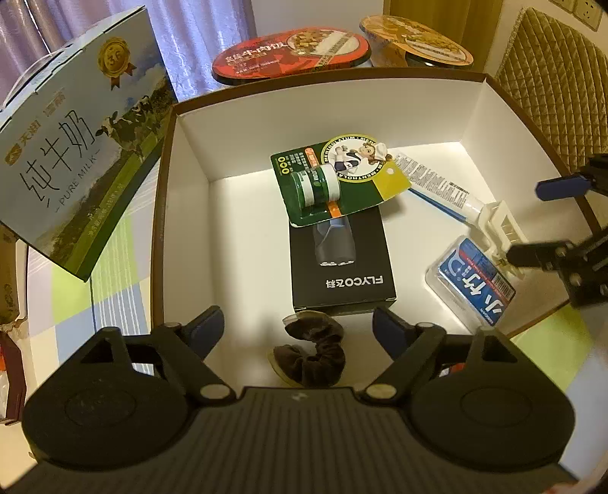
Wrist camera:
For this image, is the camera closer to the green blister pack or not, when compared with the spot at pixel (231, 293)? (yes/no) Yes
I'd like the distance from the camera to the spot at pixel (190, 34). 0.895 metres
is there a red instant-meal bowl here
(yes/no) Yes
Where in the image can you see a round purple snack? Not visible
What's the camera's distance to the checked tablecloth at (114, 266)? 0.283 metres
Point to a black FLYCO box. (341, 262)
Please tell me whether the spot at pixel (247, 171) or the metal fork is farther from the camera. Not visible
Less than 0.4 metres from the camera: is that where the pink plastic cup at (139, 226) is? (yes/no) Not visible
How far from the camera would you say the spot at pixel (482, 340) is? 0.077 metres
